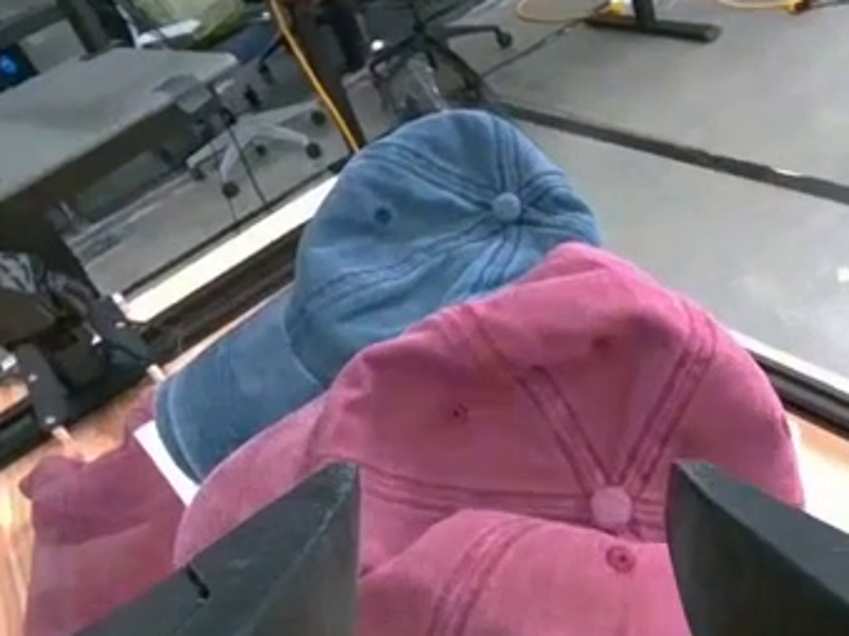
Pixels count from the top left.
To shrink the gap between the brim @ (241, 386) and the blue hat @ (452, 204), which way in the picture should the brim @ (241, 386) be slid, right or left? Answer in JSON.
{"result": "right"}
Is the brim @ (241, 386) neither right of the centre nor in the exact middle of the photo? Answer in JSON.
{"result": "yes"}
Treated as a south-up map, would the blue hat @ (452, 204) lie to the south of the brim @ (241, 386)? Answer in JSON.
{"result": "yes"}
